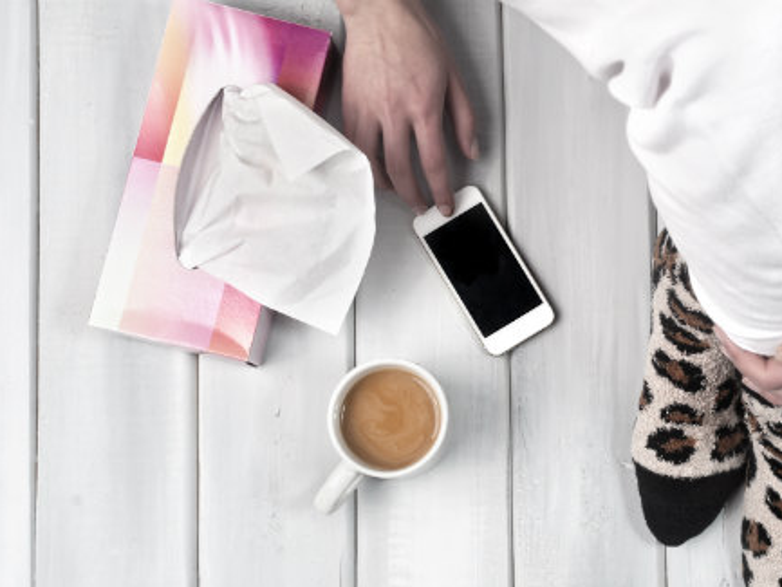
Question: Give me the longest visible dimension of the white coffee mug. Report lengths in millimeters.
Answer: 126

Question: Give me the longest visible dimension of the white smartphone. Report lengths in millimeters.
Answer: 121

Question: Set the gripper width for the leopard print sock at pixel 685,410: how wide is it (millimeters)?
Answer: 74

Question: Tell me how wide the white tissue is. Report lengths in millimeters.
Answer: 151

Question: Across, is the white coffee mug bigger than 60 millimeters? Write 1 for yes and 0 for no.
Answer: 1

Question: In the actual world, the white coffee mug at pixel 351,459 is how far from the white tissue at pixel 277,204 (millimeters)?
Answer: 190

